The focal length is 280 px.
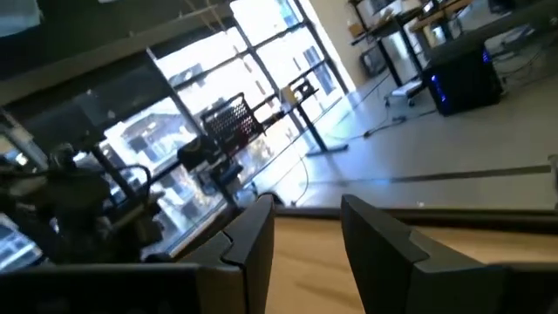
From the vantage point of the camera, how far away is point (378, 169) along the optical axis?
2495mm

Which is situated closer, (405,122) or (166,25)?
(405,122)

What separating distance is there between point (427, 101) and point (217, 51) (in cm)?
293.8

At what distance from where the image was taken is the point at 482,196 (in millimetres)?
1571

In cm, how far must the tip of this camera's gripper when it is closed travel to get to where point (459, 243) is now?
31.5

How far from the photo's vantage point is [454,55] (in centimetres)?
238.4

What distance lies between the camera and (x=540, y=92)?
84.22 inches

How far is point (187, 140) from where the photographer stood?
3860 millimetres

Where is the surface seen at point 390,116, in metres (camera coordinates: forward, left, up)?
(3.483, -1.294, 0.504)

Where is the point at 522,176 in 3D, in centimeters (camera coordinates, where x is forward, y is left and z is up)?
(153.5, -130.1, -10.5)

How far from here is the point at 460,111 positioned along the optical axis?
8.401 feet

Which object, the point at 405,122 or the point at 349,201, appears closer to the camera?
the point at 349,201

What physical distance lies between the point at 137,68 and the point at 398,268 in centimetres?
406.7

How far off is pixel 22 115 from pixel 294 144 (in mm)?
3118

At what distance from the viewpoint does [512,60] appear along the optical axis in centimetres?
271.9

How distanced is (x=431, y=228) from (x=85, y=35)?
3983mm

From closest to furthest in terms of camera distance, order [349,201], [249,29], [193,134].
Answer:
[349,201] < [193,134] < [249,29]

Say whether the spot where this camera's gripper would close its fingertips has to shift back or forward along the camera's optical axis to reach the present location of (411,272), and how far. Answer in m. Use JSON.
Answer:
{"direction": "back", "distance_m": 0.050}

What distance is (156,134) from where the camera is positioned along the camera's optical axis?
3657mm

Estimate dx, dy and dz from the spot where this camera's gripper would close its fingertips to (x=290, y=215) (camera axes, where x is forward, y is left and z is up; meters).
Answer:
(0.547, -0.003, -0.117)

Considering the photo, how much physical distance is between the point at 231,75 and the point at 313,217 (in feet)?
13.176

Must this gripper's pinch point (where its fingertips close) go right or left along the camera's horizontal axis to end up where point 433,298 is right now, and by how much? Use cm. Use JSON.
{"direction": "right", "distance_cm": 1.7}

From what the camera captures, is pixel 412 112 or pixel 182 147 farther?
pixel 182 147

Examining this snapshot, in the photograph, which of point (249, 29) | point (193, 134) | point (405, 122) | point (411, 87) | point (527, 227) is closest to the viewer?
point (527, 227)

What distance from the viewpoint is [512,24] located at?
2208 mm

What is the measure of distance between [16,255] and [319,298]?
3.624 m

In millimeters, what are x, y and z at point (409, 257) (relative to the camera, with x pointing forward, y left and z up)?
(61, -27, -22)
